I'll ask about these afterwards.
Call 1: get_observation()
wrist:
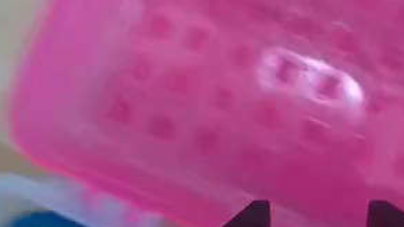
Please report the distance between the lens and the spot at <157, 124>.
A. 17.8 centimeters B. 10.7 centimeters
A
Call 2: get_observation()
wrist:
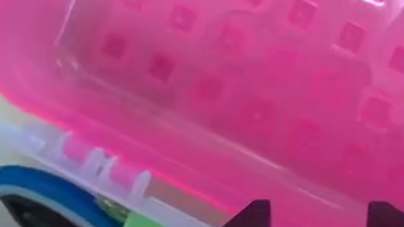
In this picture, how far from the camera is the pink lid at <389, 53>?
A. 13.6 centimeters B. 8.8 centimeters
A
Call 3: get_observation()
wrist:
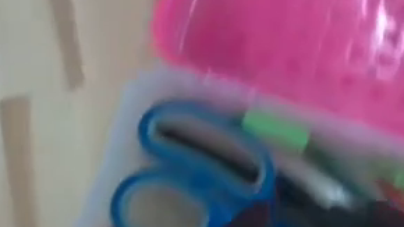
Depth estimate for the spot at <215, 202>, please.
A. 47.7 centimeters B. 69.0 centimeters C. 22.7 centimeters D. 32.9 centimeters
C
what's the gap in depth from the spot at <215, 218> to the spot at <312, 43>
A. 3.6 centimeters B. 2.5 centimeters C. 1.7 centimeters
A
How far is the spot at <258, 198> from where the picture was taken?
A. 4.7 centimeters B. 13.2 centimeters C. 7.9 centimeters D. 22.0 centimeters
D
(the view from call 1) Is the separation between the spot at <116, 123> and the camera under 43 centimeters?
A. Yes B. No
A
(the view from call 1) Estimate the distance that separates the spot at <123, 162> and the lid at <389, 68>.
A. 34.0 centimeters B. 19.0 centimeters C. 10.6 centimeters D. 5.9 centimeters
C
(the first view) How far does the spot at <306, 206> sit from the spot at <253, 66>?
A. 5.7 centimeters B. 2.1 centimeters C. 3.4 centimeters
A
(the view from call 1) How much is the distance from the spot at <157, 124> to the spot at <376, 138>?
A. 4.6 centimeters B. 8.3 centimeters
B
